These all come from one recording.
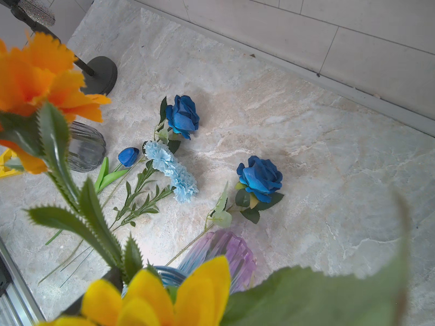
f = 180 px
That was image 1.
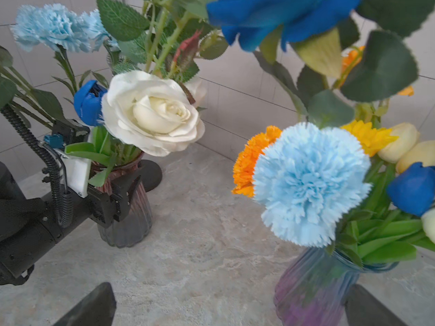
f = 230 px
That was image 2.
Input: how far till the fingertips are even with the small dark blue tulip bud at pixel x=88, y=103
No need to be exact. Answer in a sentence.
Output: The axial distance from the jaws to the small dark blue tulip bud at pixel x=88, y=103 is 148 mm.
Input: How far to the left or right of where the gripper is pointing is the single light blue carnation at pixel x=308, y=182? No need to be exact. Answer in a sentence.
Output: Relative to the jaws, the side-to-side position of the single light blue carnation at pixel x=308, y=182 is 43 mm to the right.
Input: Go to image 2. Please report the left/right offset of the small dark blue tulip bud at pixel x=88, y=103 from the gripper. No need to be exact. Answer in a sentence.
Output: The lateral shift required before the jaws line up with the small dark blue tulip bud at pixel x=88, y=103 is 130 mm to the left.
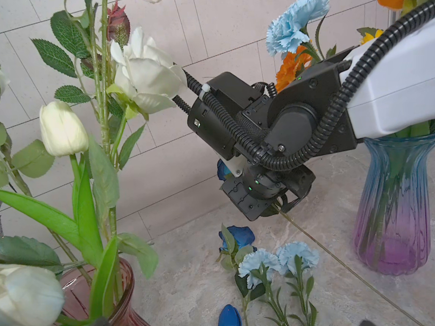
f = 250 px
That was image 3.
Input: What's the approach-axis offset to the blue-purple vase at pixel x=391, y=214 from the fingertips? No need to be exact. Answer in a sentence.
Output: Measured along the approach axis, the fingertips are short of the blue-purple vase at pixel x=391, y=214 by 233 mm.
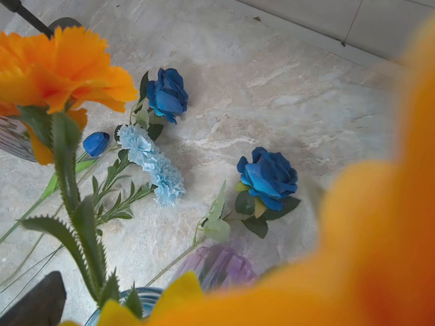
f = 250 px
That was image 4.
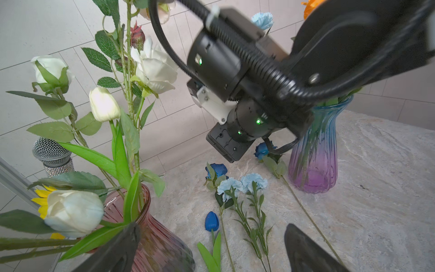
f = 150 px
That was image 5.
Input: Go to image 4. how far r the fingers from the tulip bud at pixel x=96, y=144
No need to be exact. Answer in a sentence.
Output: From the end effector fingertips to the tulip bud at pixel x=96, y=144 it is 367 mm.
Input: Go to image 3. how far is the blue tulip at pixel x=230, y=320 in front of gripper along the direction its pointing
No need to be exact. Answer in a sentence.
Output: Along where the gripper points, the separation between its tips and the blue tulip at pixel x=230, y=320 is 184 mm.
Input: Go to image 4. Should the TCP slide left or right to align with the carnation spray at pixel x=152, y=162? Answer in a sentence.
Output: To grasp the carnation spray at pixel x=152, y=162, the jaws have to slide left.
